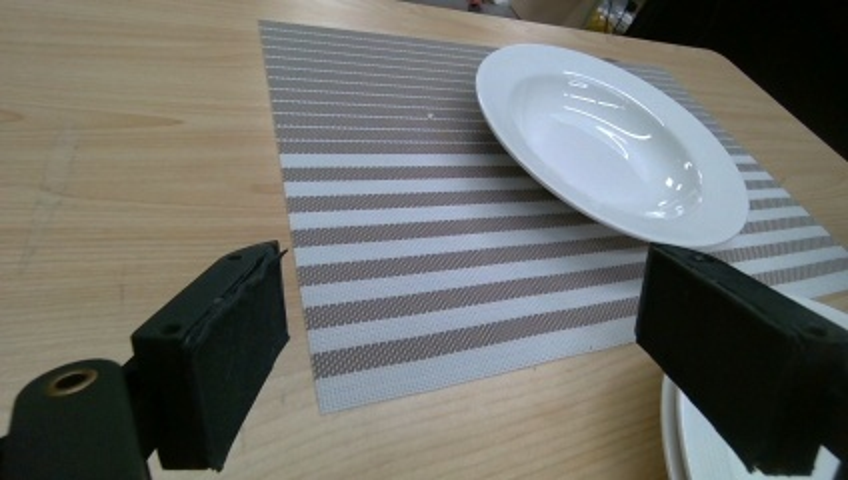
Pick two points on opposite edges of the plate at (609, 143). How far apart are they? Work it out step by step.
Physical size: about 20.4 cm
Edges: (480, 66), (742, 224)
Size in pixels = sqrt((742 - 480)^2 + (224 - 66)^2) = 306 px
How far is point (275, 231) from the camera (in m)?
0.22
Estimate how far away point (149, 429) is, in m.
0.06
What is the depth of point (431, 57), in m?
0.37
